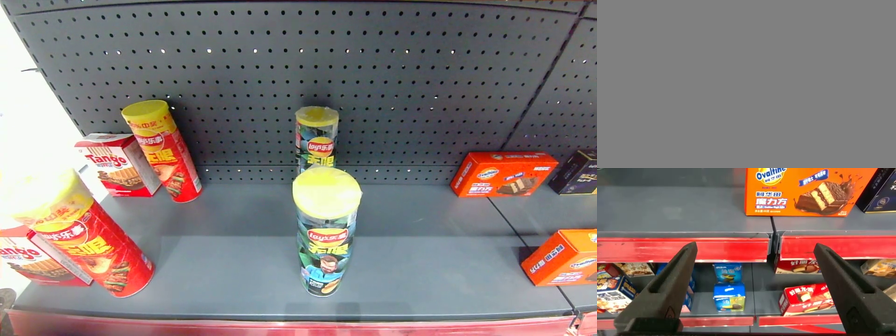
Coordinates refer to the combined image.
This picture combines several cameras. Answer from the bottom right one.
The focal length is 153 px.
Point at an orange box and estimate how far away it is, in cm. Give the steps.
Position in the image: (803, 191)
Opposite edges: (745, 192), (861, 192)
Size in the image = 861 − 745 = 116 px
Physical size ≈ 17.9 cm
Distance from the camera = focal length × physical size ÷ size in the image = 153 × 17.9 ÷ 116 = 23.6 cm
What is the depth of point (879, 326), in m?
0.063
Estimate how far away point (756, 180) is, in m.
0.219
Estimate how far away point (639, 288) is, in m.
0.608
